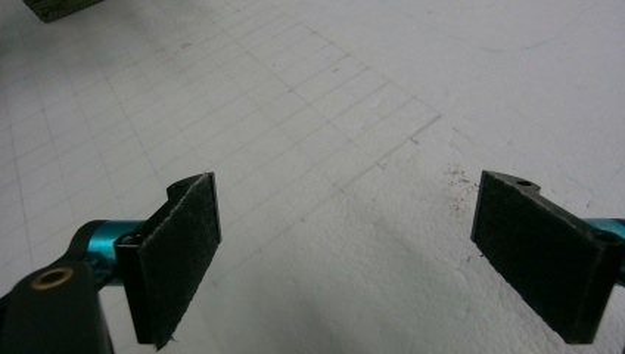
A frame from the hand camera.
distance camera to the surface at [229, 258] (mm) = 145
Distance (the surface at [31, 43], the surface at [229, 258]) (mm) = 309
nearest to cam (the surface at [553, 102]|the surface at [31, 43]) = surface at [553, 102]
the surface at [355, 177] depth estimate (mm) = 159
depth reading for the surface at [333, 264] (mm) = 136
